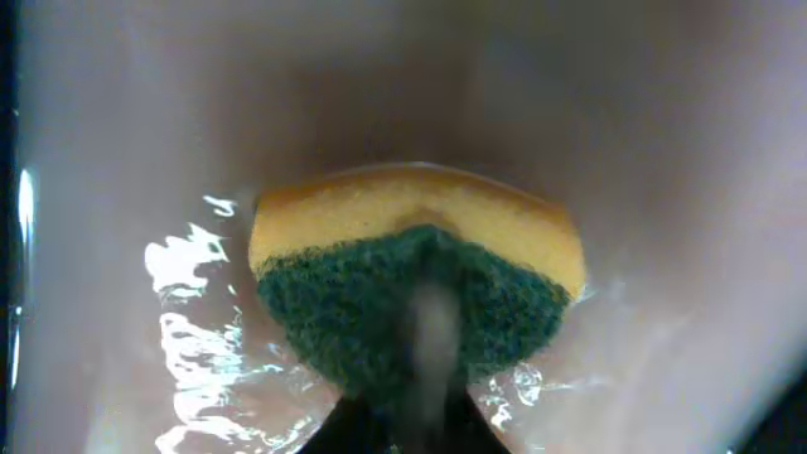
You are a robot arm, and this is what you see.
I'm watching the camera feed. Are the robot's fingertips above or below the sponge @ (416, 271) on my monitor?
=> below
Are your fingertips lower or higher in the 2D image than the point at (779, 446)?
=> higher
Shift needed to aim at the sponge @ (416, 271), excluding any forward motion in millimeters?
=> 3mm to the right; 34mm up
